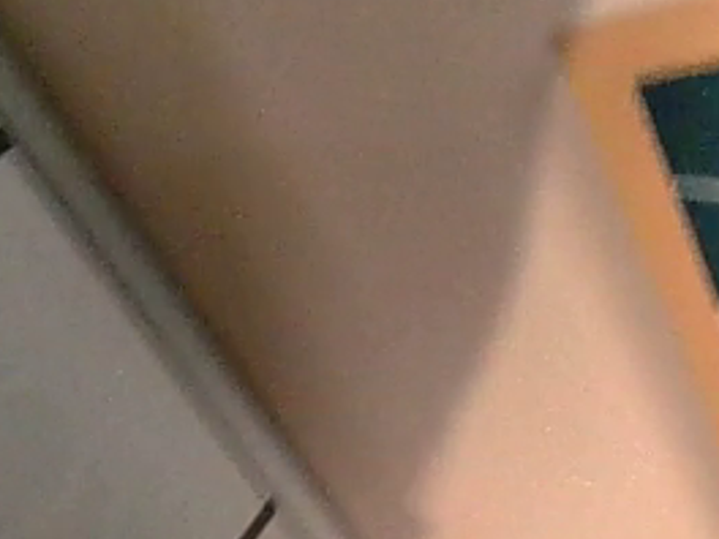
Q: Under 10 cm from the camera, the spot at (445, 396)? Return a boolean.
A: False
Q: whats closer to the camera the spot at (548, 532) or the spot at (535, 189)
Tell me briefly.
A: Going with the spot at (535, 189).
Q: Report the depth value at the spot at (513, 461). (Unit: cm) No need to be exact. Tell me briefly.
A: About 23 cm from the camera.
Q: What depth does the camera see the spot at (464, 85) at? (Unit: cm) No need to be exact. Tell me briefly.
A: I'd estimate 18 cm.
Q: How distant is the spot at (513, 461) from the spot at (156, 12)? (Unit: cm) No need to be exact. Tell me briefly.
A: Close to 12 cm.
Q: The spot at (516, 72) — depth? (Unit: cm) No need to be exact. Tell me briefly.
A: Close to 18 cm.
